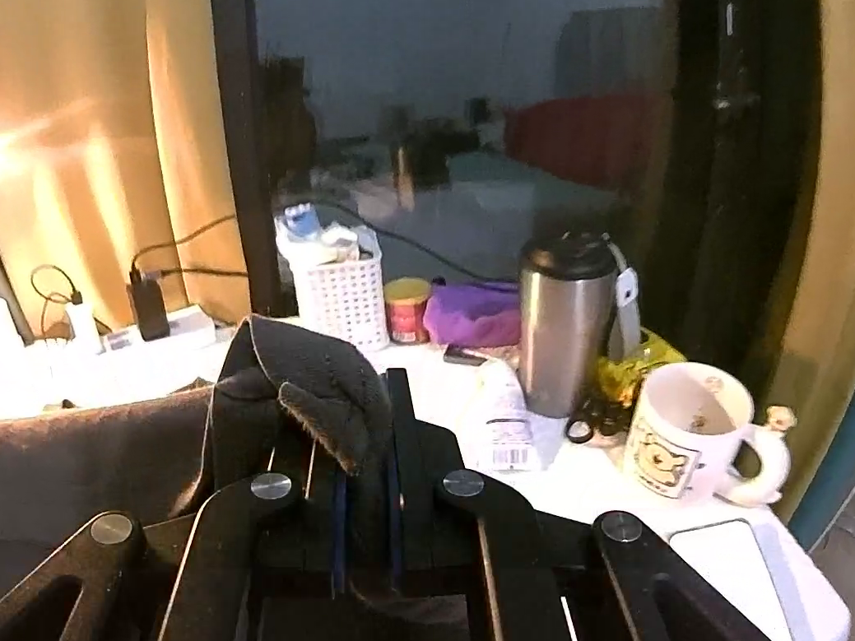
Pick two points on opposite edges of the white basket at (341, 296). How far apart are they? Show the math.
Physical size ≈ 9.4 cm
Edges: (299, 314), (383, 301)
Apparent size = √((383 − 299)² + (314 − 301)²) = 85 px
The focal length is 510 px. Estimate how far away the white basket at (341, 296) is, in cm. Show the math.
Depth = focal length × physical size ÷ apparent size = 510 × 9.4 ÷ 85 = 56.4 cm
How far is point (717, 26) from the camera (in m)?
0.66
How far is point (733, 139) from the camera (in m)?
0.70
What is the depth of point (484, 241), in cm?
76.5
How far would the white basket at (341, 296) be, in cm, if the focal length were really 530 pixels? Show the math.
Depth = focal length × physical size ÷ apparent size = 530 × 9.4 ÷ 85 = 58.6 cm
